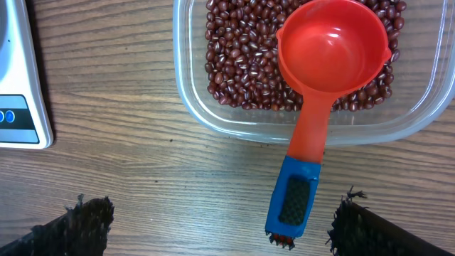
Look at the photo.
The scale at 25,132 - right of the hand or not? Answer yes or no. No
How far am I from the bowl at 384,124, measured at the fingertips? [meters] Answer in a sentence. The distance separating the bowl at 384,124 from the fingertips is 0.110 m.
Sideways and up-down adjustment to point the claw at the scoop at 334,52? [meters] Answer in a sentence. The end effector points straight at the scoop at 334,52 after shifting 0.074 m to the right and 0.052 m up.
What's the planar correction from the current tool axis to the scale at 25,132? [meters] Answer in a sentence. It's 0.220 m to the left and 0.038 m down in the gripper's frame.
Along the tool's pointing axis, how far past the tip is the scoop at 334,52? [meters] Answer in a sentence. The forward distance from the fingertips along the gripper's axis to the scoop at 334,52 is 0.093 m.
